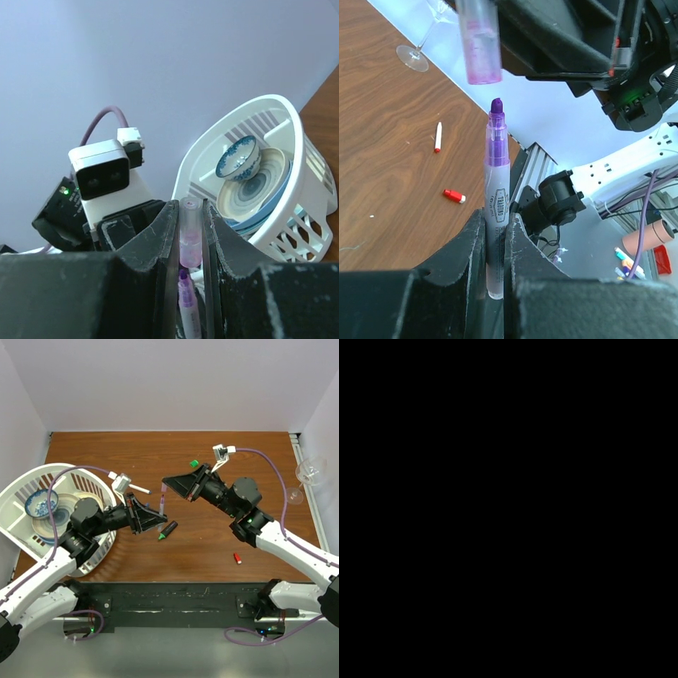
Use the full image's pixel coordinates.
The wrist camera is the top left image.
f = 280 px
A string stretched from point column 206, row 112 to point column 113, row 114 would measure 23 cm.
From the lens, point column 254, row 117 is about 64 cm away.
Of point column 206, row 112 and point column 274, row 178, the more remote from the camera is point column 206, row 112.
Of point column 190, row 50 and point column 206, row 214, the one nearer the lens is point column 206, row 214.
